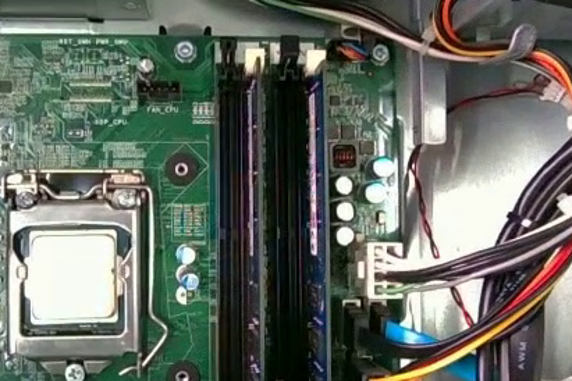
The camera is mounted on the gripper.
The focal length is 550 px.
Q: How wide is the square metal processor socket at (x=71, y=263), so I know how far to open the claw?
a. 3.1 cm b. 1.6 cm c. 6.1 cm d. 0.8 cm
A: a. 3.1 cm
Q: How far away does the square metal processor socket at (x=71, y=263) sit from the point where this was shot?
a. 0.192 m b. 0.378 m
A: a. 0.192 m
